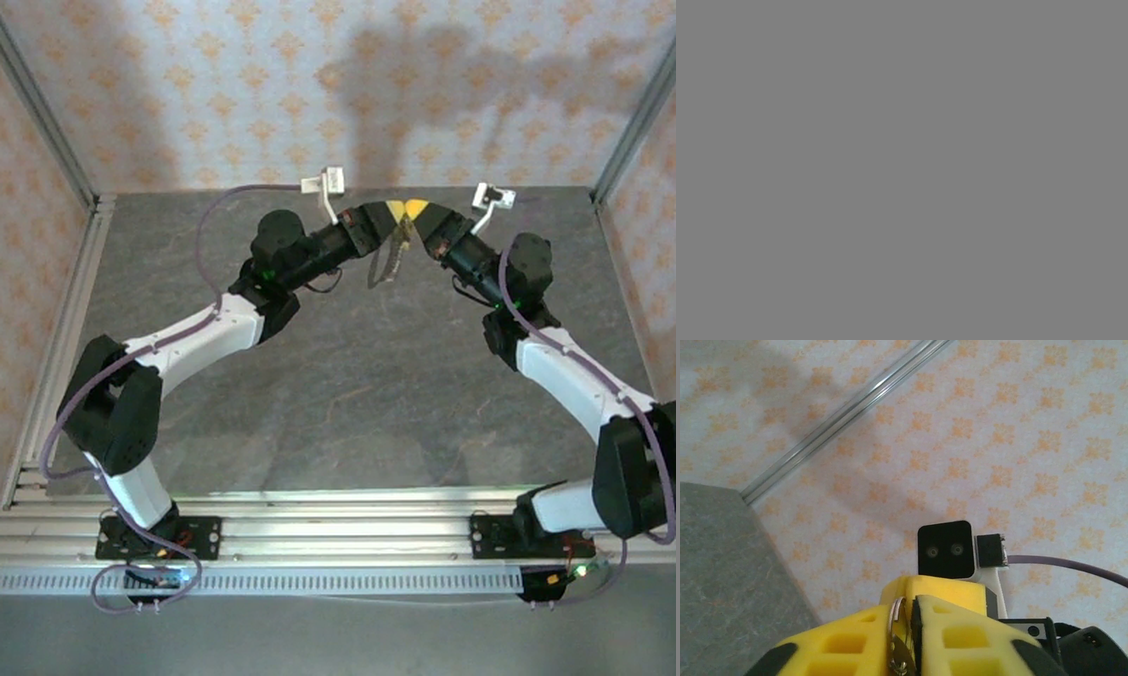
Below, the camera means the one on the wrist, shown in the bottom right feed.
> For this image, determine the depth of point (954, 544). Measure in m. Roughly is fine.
About 0.19 m.
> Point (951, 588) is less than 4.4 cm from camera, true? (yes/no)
No.
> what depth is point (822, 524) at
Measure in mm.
About 686 mm.
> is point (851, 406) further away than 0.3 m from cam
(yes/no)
Yes.
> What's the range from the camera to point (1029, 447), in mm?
About 597 mm.
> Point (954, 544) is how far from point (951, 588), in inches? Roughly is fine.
About 4 in.
